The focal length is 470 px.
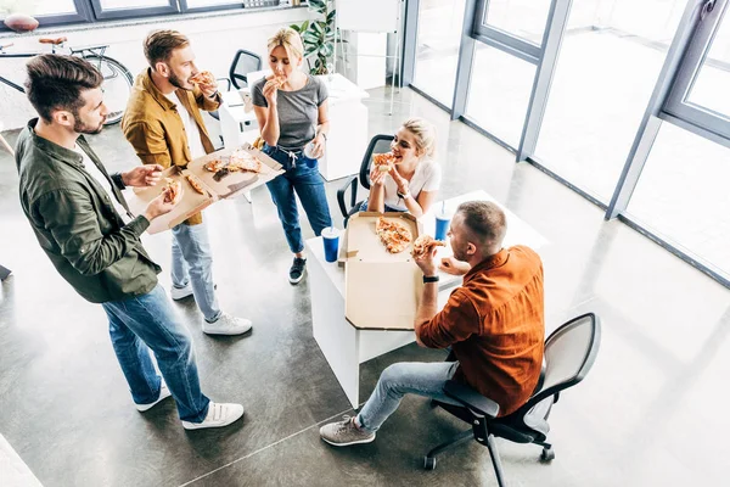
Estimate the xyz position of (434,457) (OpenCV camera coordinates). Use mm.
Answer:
(357, 1089, 2373)

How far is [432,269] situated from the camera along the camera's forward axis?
1.99 m

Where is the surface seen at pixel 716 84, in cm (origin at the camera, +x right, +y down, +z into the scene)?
(258, -117, 342)

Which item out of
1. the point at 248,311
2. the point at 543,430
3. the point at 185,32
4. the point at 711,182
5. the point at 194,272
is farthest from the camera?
the point at 185,32

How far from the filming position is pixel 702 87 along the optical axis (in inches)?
135

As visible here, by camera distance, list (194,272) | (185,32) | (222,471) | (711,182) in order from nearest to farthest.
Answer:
(222,471) < (194,272) < (711,182) < (185,32)

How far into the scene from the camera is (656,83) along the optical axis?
3.58 metres

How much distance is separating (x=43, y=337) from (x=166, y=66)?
2.07 meters

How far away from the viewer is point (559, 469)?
7.86 ft

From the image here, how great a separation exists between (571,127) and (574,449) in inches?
162

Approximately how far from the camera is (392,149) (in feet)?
8.88

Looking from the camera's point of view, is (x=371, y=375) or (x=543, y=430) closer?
(x=543, y=430)

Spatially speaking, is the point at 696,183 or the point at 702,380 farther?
the point at 696,183

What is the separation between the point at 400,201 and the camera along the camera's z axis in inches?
112

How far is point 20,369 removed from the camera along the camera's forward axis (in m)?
2.87

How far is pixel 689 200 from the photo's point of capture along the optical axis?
4.25m

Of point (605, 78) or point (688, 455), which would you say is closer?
point (688, 455)

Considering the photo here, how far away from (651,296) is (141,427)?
3517 millimetres

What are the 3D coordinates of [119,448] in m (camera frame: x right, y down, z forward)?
(-1.29, 1.08, 2.46)

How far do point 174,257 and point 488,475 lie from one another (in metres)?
2.33

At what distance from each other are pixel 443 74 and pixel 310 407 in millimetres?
5474

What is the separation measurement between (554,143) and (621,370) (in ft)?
10.0

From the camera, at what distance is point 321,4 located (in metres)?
5.78
